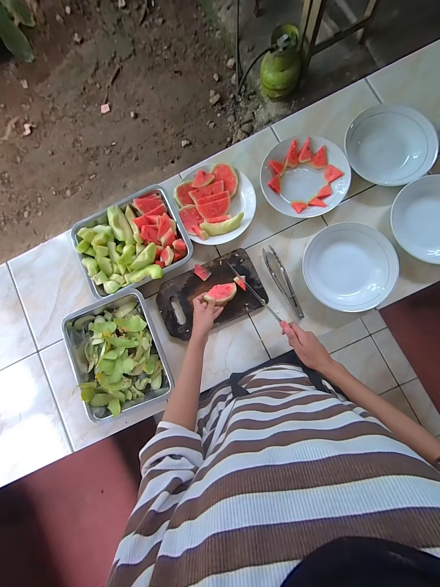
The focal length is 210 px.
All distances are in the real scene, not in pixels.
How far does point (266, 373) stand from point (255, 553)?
29.5 cm

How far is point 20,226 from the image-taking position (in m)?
1.644

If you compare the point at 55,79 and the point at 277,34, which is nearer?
the point at 277,34

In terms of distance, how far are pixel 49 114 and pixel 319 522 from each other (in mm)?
2599

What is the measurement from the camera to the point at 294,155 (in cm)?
57.1

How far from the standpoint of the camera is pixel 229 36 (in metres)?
1.476

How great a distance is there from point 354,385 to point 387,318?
97.3 centimetres

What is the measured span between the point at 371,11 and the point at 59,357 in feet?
7.781

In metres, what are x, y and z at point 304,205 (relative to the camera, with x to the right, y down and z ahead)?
(0.226, -0.235, 0.560)

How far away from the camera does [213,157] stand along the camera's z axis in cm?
62.4

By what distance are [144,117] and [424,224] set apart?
1935 millimetres

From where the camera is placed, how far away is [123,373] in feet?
1.814

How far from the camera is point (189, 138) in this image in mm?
1588

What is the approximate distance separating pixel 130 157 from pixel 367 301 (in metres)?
1.858

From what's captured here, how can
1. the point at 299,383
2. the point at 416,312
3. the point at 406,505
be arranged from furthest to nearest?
the point at 416,312
the point at 299,383
the point at 406,505

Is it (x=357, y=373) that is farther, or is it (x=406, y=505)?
(x=357, y=373)

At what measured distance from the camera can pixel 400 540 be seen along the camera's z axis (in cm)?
15.1

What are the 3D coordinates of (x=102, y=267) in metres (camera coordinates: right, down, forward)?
(-0.322, -0.072, 0.577)

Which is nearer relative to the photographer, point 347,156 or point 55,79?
point 347,156

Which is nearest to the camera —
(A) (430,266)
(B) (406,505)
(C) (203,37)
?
(B) (406,505)

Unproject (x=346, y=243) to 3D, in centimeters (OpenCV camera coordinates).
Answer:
(33.3, -13.2, 55.5)

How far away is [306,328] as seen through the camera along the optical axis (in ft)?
1.832

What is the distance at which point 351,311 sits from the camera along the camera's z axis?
51.2cm
